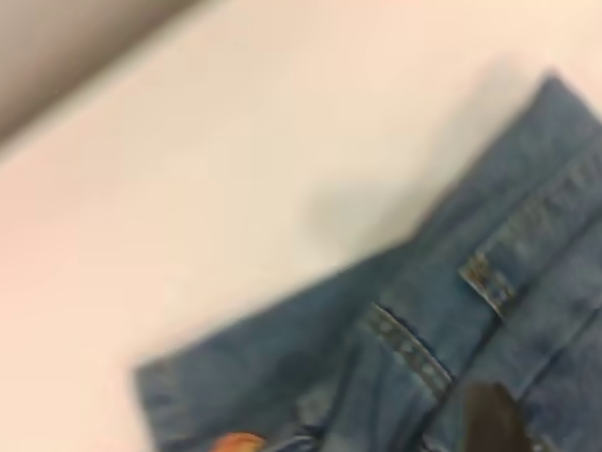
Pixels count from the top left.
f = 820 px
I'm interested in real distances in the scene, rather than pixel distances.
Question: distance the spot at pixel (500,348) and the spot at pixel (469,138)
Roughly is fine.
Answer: approximately 9 centimeters

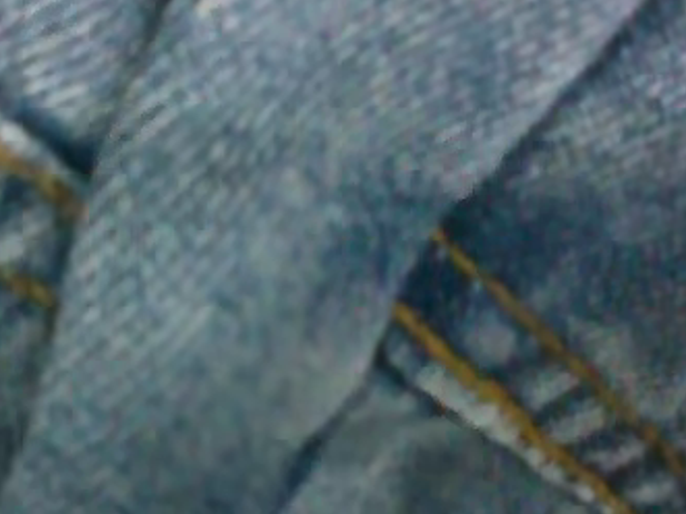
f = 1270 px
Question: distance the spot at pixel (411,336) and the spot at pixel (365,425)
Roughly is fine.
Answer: approximately 1 centimeter

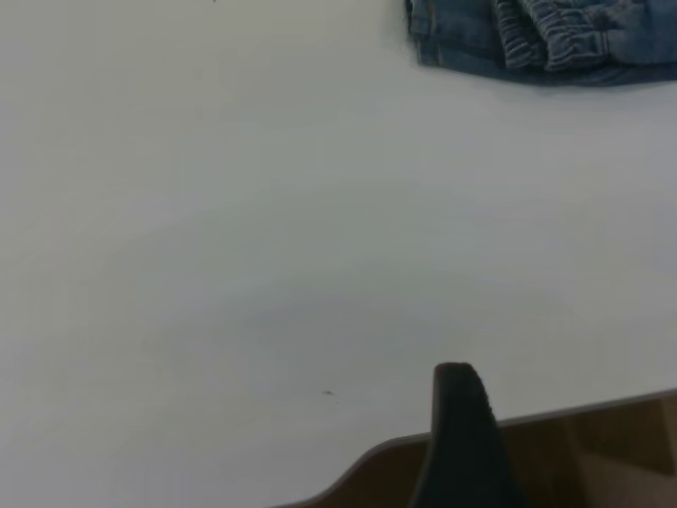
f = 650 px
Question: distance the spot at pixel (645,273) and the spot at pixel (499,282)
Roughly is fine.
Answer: approximately 8 centimeters

